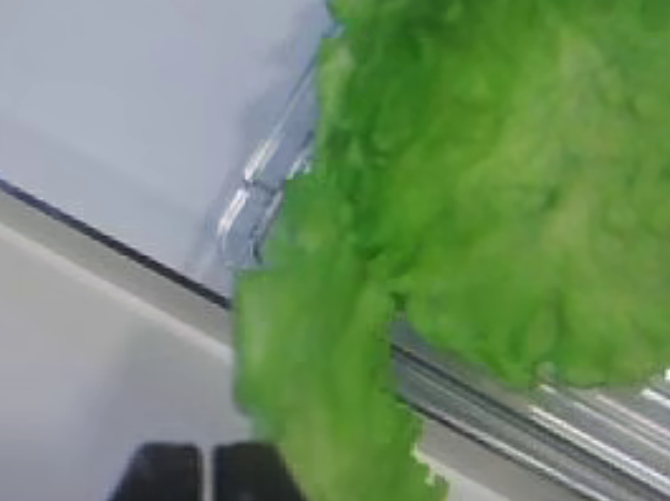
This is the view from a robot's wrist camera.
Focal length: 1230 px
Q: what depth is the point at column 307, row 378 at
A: About 6 in from the camera.
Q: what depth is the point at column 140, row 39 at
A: About 15 in from the camera.
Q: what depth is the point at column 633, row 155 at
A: About 12 in from the camera.
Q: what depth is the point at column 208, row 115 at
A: About 15 in from the camera.
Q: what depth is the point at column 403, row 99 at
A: About 11 in from the camera.
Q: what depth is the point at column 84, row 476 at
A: About 14 in from the camera.
